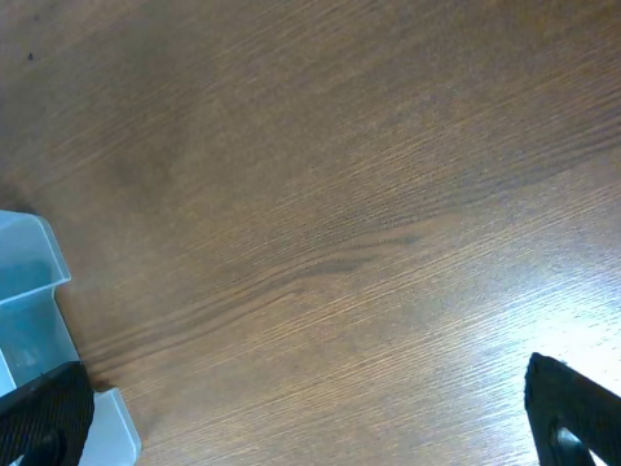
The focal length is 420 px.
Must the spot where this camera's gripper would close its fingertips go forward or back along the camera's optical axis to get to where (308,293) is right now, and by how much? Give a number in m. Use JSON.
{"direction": "forward", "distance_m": 0.242}

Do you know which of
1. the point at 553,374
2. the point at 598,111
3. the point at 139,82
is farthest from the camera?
the point at 139,82

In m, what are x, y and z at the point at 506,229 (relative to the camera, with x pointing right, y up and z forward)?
(0.145, 0.002, 0.317)

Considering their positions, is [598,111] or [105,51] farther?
[105,51]

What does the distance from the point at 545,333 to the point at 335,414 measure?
0.559 feet

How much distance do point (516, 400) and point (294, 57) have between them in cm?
31.3

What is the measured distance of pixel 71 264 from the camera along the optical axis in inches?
14.22

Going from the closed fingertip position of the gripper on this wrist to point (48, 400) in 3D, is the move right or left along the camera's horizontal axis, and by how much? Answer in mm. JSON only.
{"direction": "left", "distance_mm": 45}

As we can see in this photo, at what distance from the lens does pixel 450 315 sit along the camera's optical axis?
1.063 feet

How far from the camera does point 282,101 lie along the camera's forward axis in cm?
33.3

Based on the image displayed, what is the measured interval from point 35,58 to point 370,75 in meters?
0.29

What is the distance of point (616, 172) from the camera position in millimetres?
307

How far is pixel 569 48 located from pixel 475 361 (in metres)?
0.24

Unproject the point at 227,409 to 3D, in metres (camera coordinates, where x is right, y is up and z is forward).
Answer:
(-0.070, -0.148, 0.349)

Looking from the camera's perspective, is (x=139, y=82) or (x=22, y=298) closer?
(x=22, y=298)

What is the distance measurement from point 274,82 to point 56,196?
218 mm

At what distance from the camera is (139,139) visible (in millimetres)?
349

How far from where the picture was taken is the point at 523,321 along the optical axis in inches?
12.52

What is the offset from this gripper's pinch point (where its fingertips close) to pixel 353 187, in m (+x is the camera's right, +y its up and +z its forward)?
(0.038, 0.070, 0.234)

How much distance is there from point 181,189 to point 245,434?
0.21 m

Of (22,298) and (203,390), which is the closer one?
(22,298)

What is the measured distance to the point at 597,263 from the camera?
31.0cm

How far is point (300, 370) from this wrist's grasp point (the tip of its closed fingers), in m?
0.26

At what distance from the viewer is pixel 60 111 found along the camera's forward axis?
14.06 inches

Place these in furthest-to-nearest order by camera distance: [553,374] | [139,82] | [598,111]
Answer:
[139,82] > [598,111] > [553,374]

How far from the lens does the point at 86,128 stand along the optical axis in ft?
1.16

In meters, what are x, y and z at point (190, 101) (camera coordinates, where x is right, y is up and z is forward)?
(-0.099, 0.109, 0.342)
